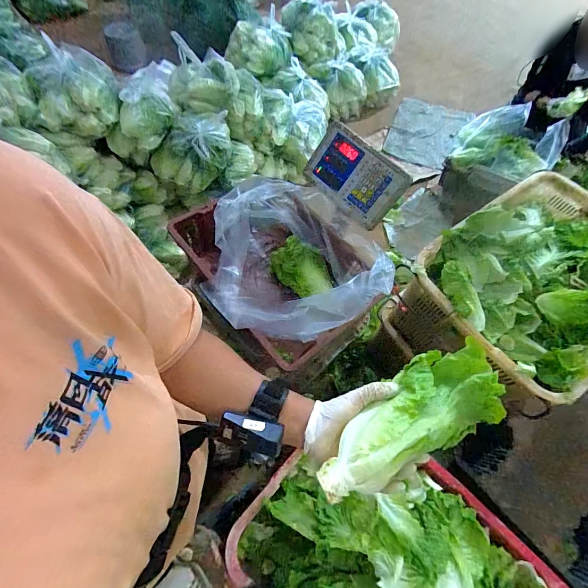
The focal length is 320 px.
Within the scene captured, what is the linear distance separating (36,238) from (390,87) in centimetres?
249.9

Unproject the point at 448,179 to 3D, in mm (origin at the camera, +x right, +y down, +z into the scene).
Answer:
(859, -635, 1761)

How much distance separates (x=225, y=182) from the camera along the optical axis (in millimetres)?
1440

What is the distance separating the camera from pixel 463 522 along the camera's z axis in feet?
2.16

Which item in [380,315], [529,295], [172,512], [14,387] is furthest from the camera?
[380,315]

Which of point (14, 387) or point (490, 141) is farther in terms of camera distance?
point (490, 141)

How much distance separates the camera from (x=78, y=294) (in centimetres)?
20.6

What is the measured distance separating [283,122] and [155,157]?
0.65 meters

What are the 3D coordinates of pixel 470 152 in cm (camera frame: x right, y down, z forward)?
(90.9, -72.5, 163.3)

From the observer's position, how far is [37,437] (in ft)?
0.60

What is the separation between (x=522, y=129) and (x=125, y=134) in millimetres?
1868

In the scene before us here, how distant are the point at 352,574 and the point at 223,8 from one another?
288.2cm

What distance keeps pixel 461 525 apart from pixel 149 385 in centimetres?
73.0

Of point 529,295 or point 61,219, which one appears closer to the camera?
point 61,219

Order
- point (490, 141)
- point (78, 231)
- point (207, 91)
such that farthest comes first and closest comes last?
point (490, 141), point (207, 91), point (78, 231)

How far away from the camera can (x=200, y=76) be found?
136.9cm

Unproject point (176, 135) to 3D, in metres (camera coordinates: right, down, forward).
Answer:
(-0.468, -0.634, 1.269)

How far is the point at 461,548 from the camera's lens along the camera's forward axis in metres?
0.63

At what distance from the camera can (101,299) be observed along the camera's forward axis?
0.728 ft

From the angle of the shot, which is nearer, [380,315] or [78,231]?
[78,231]

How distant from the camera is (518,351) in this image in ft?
2.56

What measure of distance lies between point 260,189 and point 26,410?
0.58 metres

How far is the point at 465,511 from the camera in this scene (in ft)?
2.19
